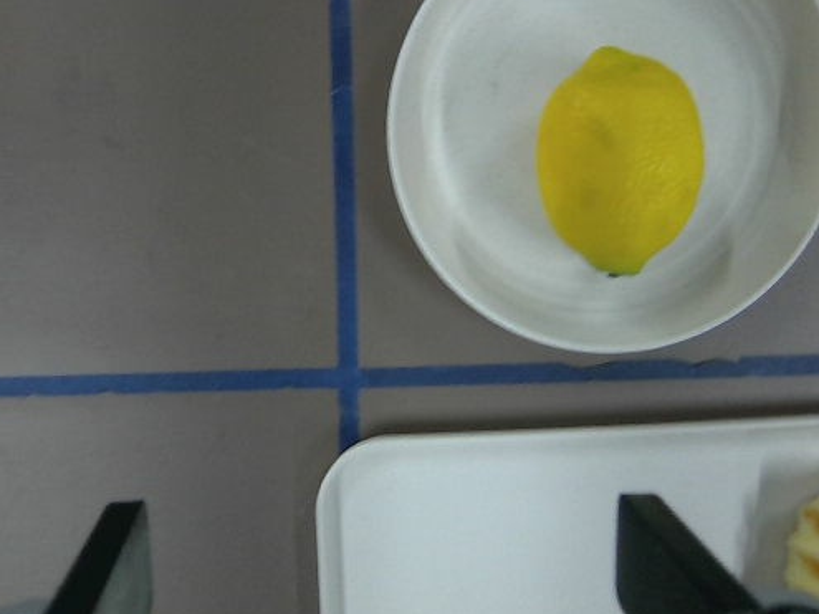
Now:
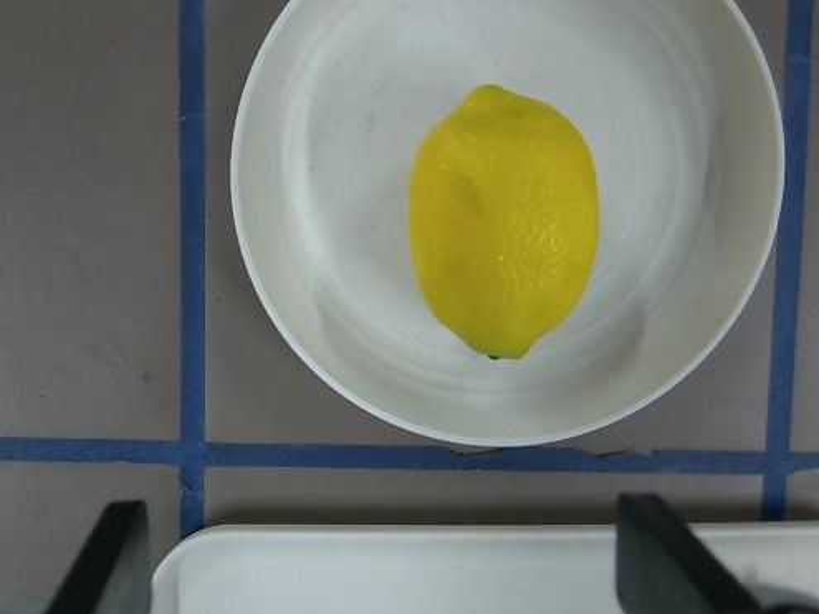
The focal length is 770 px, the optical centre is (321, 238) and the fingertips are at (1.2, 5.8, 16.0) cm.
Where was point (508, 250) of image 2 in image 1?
[635, 178]
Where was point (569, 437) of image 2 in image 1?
[675, 343]
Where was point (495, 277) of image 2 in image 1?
[624, 200]
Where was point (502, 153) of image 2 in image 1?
[628, 98]
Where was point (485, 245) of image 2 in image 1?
[616, 174]
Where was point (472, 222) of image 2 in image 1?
[604, 156]
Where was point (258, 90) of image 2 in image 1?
[409, 61]
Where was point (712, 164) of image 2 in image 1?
[784, 108]
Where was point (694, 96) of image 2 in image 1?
[766, 52]
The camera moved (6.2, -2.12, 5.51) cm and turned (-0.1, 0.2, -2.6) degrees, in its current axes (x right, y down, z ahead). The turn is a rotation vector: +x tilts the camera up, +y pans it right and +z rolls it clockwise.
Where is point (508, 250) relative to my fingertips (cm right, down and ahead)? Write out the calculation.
Same point in image 1: (635, 178)
Lens distortion: small
Without the rotation = (635, 178) rotated by (0.1, -0.2, 2.6) degrees = (634, 191)
Parallax in x = 634 - 508 = 126 px
Pixels from centre = 634 - 321 = 313 px
Depth = (focal length * move right - pixels from centre * move ahead) / parallax = (770 * 6.2 - 313 * 5.51) / 126 = (4774 - 1724.63) / 126 = 3049.37 / 126 = 24.2 cm
Right of the camera = (x - centre x) * depth / focal length = (508 - 321) * 24.2 / 770 = 5.9 cm
Down from the camera = (y - centre y) * depth / focal length = (250 - 238) * 24.2 / 770 = 0.4 cm
Offset = (right, down, depth) - fingertips = (5.9, 0.4, 24.2) - (1.2, 5.8, 16.0) = (4.7, -5.4, 8.2) cm
Would the fingertips close on that exact spot? no
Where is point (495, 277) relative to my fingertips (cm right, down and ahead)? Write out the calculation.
Same point in image 1: (624, 200)
Lens distortion: small
Without the rotation = (624, 200) rotated by (0.1, -0.2, 2.6) degrees = (622, 212)
Parallax in x = 622 - 495 = 127 px
Pixels from centre = 622 - 321 = 301 px
Depth = (focal length * move right - pixels from centre * move ahead) / parallax = (770 * 6.2 - 301 * 5.51) / 127 = (4774 - 1658.51) / 127 = 3115.49 / 127 = 24.5 cm
Right of the camera = (x - centre x) * depth / focal length = (495 - 321) * 24.5 / 770 = 5.5 cm
Down from the camera = (y - centre y) * depth / focal length = (277 - 238) * 24.5 / 770 = 1.2 cm
Offset = (right, down, depth) - fingertips = (5.5, 1.2, 24.5) - (1.2, 5.8, 16.0) = (4.3, -4.6, 8.5) cm
Would the fingertips close on that exact spot? no
